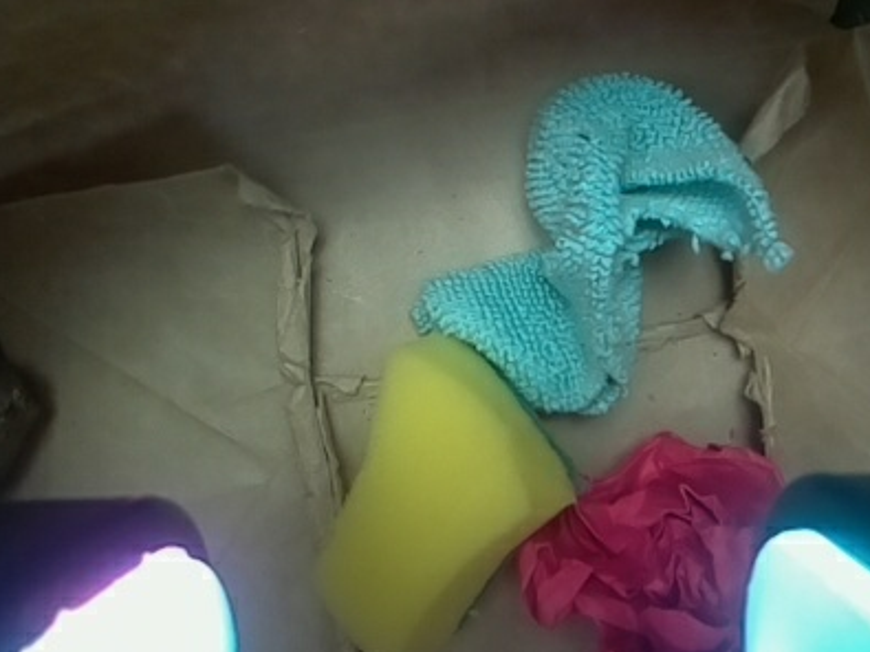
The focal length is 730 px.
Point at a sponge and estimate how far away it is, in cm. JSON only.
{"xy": [461, 479], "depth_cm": 13.8}
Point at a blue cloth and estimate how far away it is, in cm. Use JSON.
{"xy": [631, 170], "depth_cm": 14.8}
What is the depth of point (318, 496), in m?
0.167
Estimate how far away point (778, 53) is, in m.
0.179
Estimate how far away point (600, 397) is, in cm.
15.7
